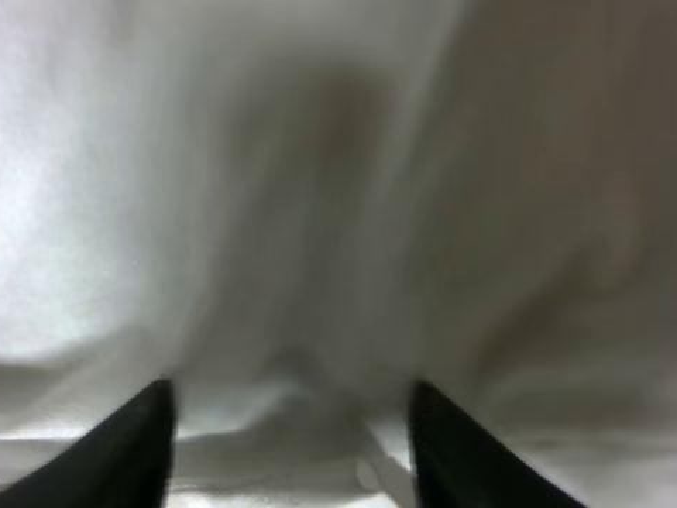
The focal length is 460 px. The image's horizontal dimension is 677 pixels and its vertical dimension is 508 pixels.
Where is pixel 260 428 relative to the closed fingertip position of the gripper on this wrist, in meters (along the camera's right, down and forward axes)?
(-0.008, 0.006, 0.010)

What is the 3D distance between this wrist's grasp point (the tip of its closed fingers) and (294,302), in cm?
2.4

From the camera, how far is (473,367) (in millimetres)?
99

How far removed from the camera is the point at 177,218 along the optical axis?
97 millimetres

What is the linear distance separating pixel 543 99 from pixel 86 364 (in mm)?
114

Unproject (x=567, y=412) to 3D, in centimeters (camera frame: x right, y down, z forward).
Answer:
(4.7, 3.3, 10.0)

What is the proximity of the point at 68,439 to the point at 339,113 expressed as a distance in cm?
9.9

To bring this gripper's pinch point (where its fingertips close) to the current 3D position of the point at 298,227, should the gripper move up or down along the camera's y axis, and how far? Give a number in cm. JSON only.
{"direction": "up", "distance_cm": 4.0}

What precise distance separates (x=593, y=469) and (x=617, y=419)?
1.2cm

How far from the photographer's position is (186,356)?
10.2 centimetres

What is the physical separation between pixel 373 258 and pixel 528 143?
37mm

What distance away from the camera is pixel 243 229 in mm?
97

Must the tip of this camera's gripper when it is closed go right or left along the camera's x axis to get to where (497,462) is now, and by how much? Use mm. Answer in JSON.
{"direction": "right", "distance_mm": 32}

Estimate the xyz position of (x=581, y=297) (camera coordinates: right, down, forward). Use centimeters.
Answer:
(4.8, 0.9, 9.6)

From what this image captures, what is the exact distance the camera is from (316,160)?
0.093 meters

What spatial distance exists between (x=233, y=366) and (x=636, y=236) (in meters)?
0.086

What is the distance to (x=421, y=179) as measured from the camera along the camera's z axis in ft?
0.305

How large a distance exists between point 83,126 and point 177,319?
47 millimetres

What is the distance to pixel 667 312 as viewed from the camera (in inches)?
3.74

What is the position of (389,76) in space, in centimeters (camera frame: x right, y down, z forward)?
(1.0, -3.4, 9.0)

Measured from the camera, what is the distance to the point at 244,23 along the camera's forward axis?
89 millimetres

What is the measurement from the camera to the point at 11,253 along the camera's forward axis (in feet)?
0.328
